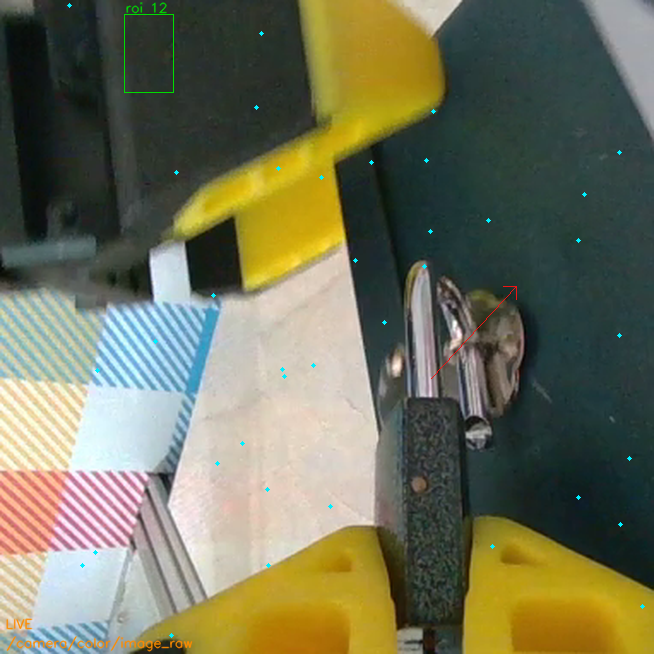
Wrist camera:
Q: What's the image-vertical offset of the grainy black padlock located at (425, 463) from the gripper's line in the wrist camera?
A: up: 1.9 cm
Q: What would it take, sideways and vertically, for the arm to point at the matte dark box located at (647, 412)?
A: right: 3.0 cm, up: 1.9 cm
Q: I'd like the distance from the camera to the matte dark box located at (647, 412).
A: 9.2 cm
